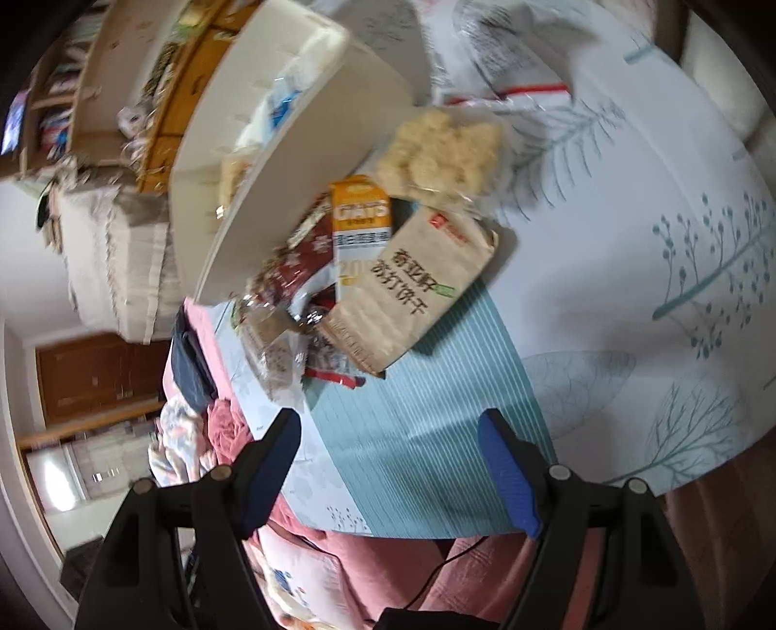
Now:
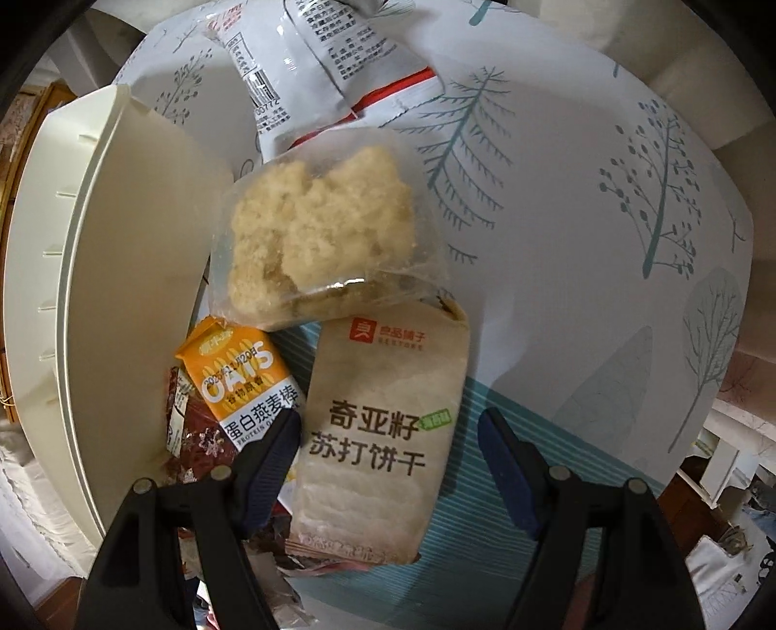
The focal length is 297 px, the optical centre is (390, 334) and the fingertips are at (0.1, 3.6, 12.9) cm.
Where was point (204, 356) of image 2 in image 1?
[348, 193]
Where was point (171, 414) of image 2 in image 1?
[305, 220]
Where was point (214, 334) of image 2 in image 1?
[361, 183]
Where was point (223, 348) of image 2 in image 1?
[362, 193]
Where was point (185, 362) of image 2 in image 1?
[335, 191]
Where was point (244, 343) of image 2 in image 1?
[375, 197]
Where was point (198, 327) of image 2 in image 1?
[354, 177]
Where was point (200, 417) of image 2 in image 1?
[323, 226]
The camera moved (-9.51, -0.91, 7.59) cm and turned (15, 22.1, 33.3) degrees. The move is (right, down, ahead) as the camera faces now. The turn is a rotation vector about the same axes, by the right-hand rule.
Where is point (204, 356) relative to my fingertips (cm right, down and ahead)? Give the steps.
Same point in image 1: (348, 193)
Lens distortion: too large to triangulate
Depth by eye: about 11.3 cm
Right of the camera: about -8.2 cm
Down from the camera: about 1.0 cm
From the fingertips = (right, down, depth) - fingertips = (-8.2, 1.0, 11.3) - (0.1, 3.6, 12.9) = (-8.3, -2.6, -1.6) cm
If I closed now, would that point be between the fingertips? no
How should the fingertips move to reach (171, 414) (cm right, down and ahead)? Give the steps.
Same point in image 1: (305, 220)
Lens distortion: too large to triangulate
Depth by eye: about 12.6 cm
Right of the camera: about -12.0 cm
Down from the camera: about 4.4 cm
From the fingertips = (right, down, depth) - fingertips = (-12.0, 4.4, 12.6) - (0.1, 3.6, 12.9) = (-12.1, 0.8, -0.3) cm
If I closed now, would that point be between the fingertips? no
